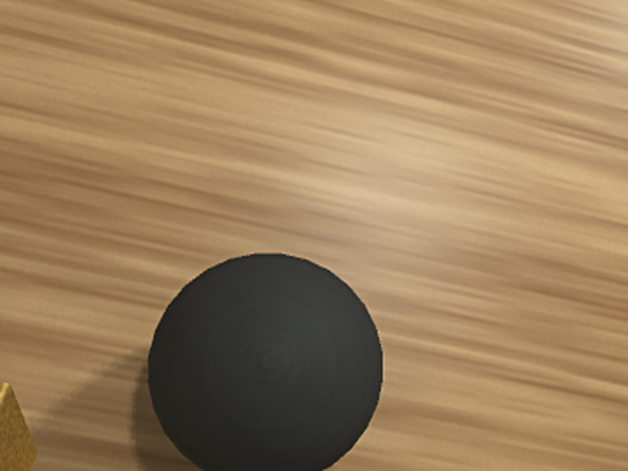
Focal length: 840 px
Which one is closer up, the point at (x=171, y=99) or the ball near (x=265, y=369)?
ball near (x=265, y=369)
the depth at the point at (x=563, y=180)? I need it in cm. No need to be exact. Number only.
19
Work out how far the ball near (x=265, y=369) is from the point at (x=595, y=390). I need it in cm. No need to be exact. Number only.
9
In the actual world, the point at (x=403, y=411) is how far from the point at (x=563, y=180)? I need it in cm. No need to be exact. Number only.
7
